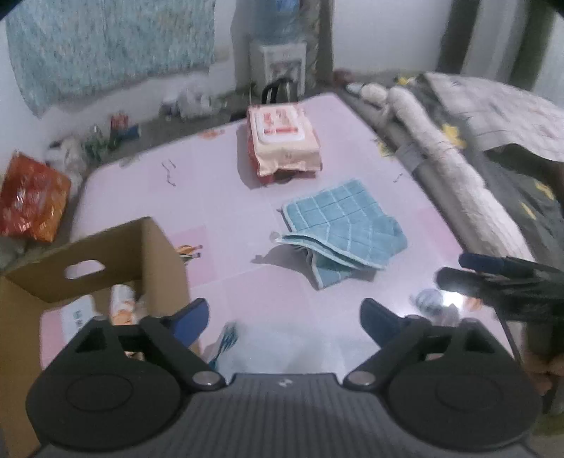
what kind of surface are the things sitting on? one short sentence they're on a pale pink tabletop.
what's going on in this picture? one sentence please a black gripper reaches over a tabletop with a cloth, a red and white package and a cardboard box on it, while someone's hand holds something dark at the right.
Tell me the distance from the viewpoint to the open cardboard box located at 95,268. That's 31.5 centimeters.
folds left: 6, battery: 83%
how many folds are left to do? 6 folds
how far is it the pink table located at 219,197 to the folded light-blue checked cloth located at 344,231 The distance is about 20.8 centimeters.
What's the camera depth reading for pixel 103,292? Maybe 32.1 centimeters.
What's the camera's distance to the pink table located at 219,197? Looks like 42.2 centimeters.
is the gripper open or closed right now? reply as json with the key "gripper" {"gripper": "open"}
